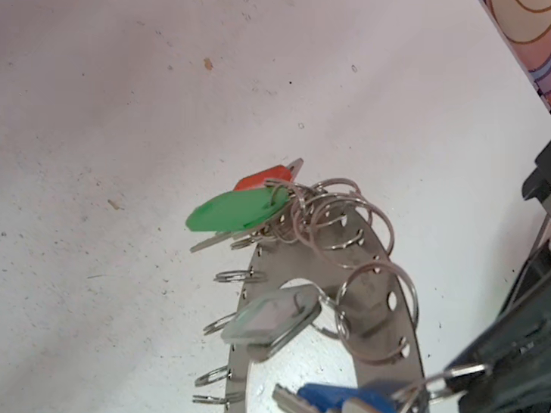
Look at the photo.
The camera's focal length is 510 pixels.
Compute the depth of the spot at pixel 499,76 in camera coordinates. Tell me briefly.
Measured from the camera, the spot at pixel 499,76 is 51 cm away.
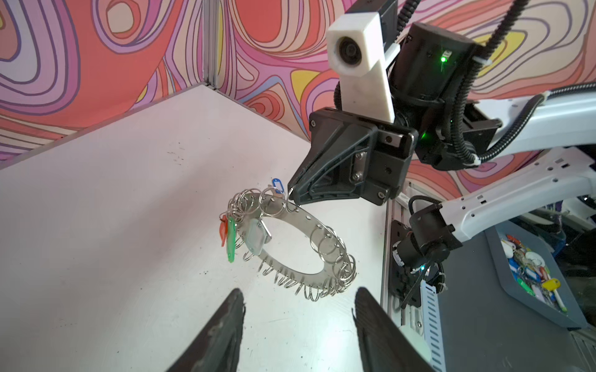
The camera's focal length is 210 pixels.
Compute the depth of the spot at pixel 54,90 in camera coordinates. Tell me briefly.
Measured from the camera, the spot at pixel 54,90 is 41 cm away.
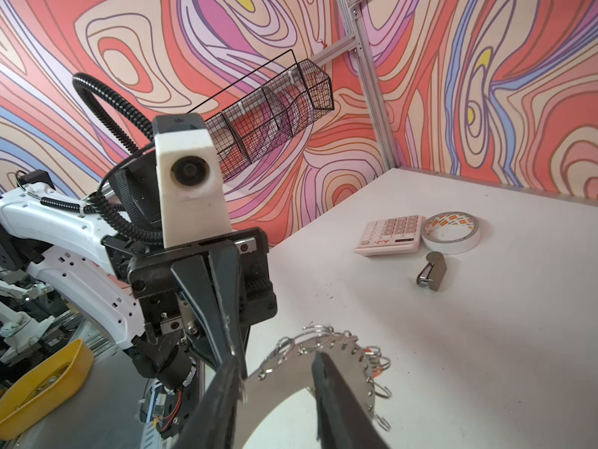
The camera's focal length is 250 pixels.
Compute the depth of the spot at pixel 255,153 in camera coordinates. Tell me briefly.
Measured from the camera, the spot at pixel 255,153 is 68 cm away.
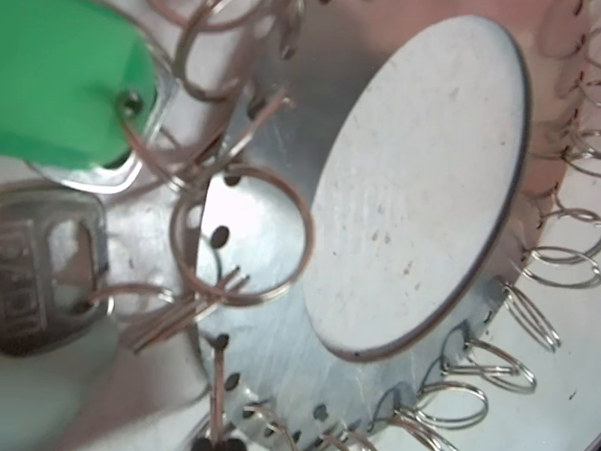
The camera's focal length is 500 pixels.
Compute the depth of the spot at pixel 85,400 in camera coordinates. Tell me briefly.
Measured from the camera, the spot at pixel 85,400 is 9 cm away.
